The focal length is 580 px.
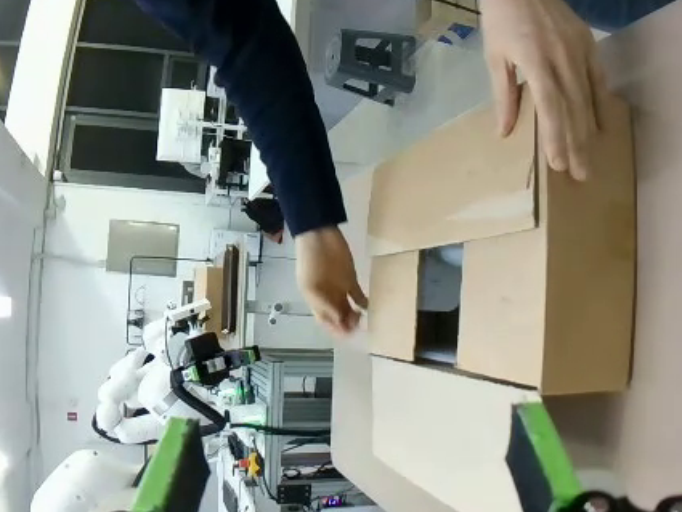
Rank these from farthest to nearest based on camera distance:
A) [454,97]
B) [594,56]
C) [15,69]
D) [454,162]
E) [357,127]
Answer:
[15,69], [357,127], [454,97], [454,162], [594,56]

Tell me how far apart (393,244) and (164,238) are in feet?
16.435

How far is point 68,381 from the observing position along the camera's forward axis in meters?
5.011

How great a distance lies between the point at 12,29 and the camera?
4.616m

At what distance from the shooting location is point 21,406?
4484 millimetres

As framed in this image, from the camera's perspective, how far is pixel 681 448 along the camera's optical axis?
378 mm

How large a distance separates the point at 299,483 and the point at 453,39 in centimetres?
200.4

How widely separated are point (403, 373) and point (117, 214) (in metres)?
5.141

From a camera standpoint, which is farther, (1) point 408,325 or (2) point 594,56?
(1) point 408,325

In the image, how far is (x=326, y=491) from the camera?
2.352 m

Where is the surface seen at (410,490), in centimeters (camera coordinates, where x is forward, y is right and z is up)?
(79.8, 10.1, -34.1)

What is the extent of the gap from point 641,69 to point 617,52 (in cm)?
3.8

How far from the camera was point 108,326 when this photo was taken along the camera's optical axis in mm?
5168

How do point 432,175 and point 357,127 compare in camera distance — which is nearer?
point 432,175

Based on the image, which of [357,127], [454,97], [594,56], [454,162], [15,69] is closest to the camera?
[594,56]

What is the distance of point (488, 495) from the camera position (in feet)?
1.516

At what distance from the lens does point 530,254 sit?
17.40 inches

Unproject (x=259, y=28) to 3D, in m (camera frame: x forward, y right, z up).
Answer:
(0.645, -0.096, 0.268)

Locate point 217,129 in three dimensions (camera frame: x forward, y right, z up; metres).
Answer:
(4.640, -1.014, 1.044)

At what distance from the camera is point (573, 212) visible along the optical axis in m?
0.433

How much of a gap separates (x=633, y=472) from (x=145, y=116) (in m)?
5.645

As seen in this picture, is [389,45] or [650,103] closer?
[650,103]

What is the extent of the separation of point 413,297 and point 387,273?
81 millimetres
